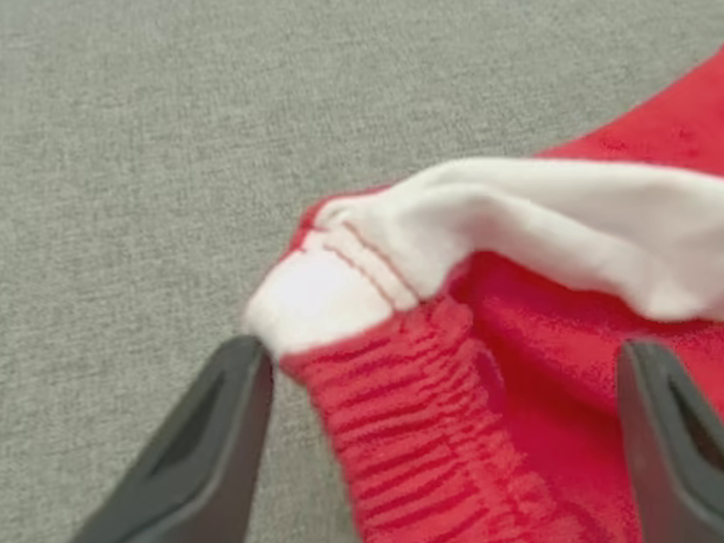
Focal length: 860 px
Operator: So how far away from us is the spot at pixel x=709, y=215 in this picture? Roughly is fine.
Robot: 4 inches.
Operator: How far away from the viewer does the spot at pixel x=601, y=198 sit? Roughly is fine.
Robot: 4 inches.
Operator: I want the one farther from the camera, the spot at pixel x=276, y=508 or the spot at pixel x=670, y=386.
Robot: The spot at pixel x=276, y=508.
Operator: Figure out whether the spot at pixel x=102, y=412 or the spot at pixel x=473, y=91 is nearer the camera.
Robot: The spot at pixel x=102, y=412.
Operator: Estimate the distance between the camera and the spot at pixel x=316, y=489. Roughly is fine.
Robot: 6 inches.
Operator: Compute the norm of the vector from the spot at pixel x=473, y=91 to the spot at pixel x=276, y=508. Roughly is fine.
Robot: 5 inches.
